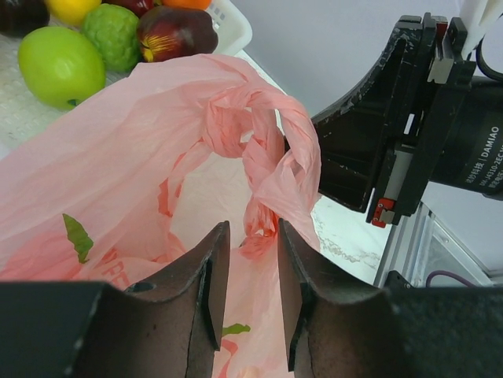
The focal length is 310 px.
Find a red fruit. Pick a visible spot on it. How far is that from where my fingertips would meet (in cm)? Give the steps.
Where the fingertips would meet: pixel (252, 228), depth: about 14.9 cm
Red fruit: pixel (170, 33), depth: about 31.5 cm
Ahead = object depth - fingertip depth = 31.5 - 14.9 = 16.6 cm
Right of the fingertips: about -8.7 cm
Down from the fingertips: about -18.0 cm
Total distance = sqrt(ahead^2 + right^2 + down^2) = sqrt(16.6^2 + (-8.7)^2 + (-18.0)^2) = 26.0 cm
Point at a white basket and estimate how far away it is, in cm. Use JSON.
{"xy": [25, 117], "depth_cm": 33.3}
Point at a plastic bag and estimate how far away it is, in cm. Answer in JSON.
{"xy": [171, 153], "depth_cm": 19.8}
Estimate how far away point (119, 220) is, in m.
0.207
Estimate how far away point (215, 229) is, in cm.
13.5
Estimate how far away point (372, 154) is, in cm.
17.4
